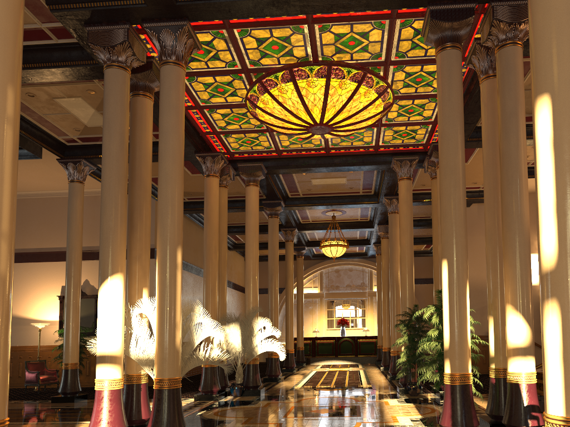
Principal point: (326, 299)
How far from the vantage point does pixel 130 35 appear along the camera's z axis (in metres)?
6.85

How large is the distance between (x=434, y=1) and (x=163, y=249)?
493 cm

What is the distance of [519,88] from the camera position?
21.5 ft

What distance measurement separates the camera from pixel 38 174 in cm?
1413

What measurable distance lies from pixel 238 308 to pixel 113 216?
789 inches

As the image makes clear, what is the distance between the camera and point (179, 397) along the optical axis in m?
6.64

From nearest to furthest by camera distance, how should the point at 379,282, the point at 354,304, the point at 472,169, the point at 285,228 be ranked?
the point at 472,169, the point at 285,228, the point at 379,282, the point at 354,304

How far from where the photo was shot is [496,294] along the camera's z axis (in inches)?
283

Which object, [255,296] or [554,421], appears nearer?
[554,421]

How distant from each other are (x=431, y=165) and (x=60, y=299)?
1187 centimetres

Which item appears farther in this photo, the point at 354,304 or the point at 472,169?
the point at 354,304

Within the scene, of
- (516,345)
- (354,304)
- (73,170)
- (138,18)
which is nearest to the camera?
(516,345)

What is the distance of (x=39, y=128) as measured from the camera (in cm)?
1071

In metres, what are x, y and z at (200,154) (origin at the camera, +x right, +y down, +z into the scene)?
(-2.99, -3.47, 11.58)

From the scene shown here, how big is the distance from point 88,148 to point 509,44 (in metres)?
9.76

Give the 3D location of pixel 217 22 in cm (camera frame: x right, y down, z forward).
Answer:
(-164, -417, 727)

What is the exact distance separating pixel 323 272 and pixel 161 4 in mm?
22328

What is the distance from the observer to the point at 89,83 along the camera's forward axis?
8919 millimetres

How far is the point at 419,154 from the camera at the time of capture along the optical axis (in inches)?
496

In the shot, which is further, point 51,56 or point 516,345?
point 51,56

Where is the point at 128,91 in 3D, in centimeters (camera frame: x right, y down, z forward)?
(-288, -303, 704)

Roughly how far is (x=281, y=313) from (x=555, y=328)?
25.8 meters

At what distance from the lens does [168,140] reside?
22.2 feet
